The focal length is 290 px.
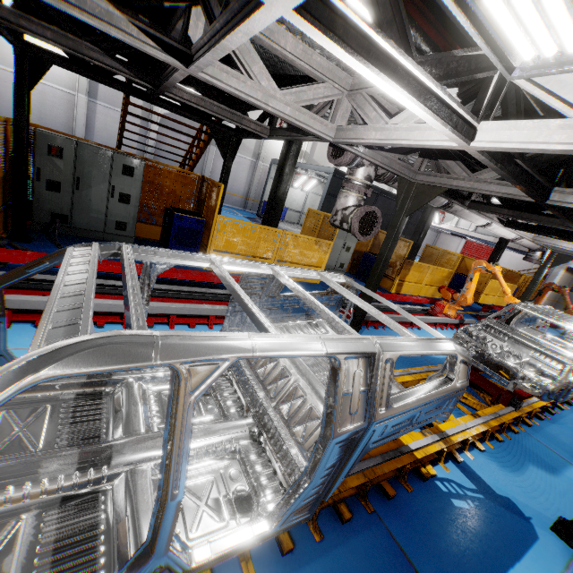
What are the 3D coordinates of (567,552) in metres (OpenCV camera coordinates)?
(2.94, 2.79, 3.01)

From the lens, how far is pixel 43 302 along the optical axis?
3.65m

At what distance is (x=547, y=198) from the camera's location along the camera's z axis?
11.9ft

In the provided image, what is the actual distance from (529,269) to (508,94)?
3465 cm

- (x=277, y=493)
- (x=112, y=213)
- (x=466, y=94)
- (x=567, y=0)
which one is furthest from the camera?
(x=112, y=213)

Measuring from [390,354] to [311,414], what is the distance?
981 millimetres

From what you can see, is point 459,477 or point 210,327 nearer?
point 459,477

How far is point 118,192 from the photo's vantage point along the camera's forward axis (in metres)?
7.14

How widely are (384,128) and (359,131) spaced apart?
1.46 feet

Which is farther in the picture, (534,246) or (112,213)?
(534,246)

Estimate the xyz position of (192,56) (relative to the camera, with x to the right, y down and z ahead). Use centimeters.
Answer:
(-96, -237, 295)

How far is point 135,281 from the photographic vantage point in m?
1.61

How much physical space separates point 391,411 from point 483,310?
13489mm

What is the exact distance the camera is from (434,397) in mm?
2219

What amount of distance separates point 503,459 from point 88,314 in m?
5.44

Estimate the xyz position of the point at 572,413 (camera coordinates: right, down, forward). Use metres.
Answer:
(6.32, 2.80, 6.33)

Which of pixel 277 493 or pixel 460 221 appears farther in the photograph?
pixel 460 221

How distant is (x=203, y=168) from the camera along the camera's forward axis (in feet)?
70.8

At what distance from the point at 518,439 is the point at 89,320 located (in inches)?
248

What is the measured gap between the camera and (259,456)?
2484 millimetres

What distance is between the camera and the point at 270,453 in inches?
98.5

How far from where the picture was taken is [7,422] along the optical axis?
2.18 meters

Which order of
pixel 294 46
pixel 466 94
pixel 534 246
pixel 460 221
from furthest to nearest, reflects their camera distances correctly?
1. pixel 460 221
2. pixel 534 246
3. pixel 294 46
4. pixel 466 94
